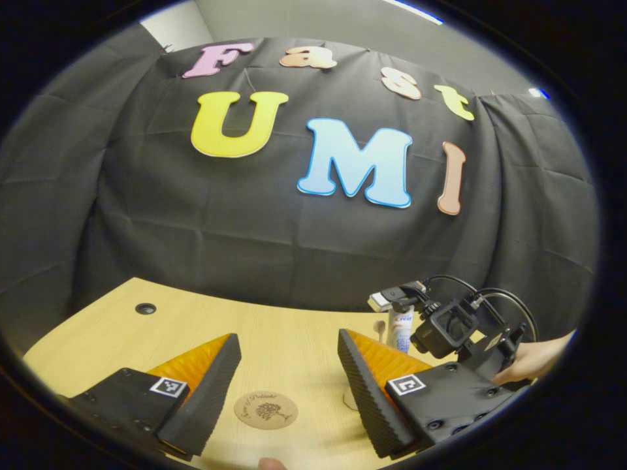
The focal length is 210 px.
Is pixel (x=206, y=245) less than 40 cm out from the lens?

No.

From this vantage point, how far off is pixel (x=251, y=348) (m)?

Estimated at 0.392 m.

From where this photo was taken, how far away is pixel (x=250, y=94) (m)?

The camera is 0.652 m from pixel (x=250, y=94).

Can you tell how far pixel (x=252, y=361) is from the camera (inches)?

Somewhere near 13.6 in.

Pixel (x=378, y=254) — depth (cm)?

Roughly 76.0 cm from the viewpoint.

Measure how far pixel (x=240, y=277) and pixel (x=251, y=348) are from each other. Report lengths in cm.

They're about 36.2 cm apart.

